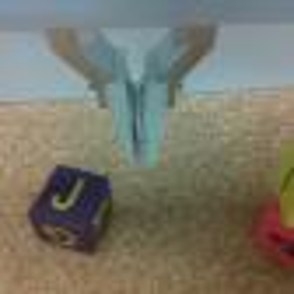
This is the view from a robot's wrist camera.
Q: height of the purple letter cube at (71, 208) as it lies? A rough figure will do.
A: 4 centimetres
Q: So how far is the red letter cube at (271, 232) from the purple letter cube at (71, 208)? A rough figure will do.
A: 11 centimetres
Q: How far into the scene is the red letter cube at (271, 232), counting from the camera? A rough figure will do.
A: 20 centimetres
